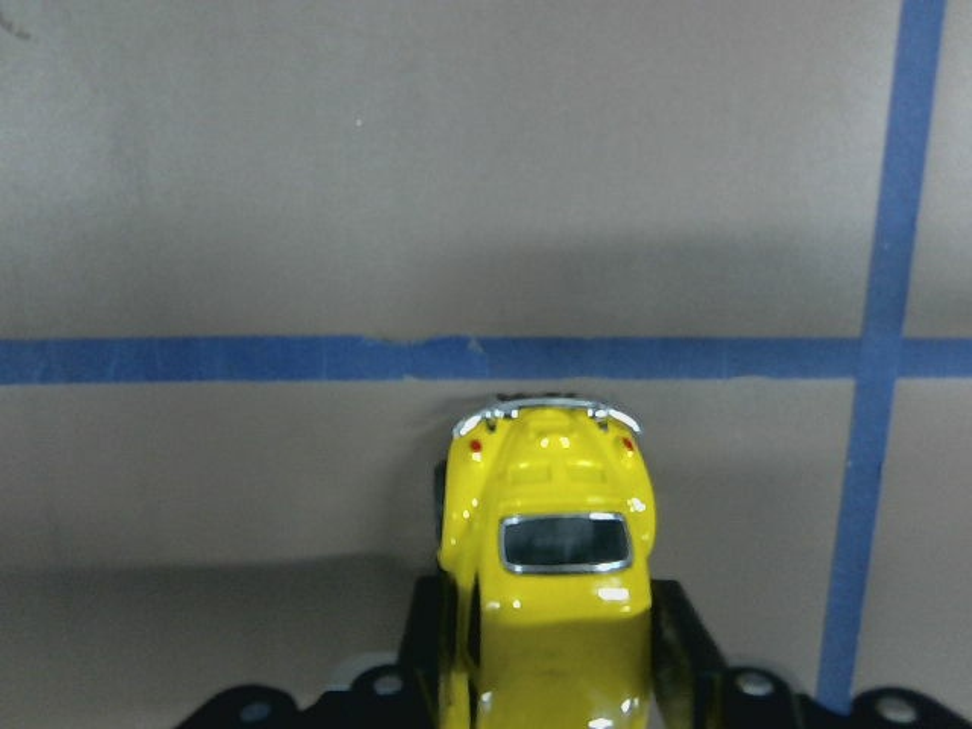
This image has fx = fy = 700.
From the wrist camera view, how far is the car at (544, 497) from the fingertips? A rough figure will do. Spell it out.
Four centimetres.
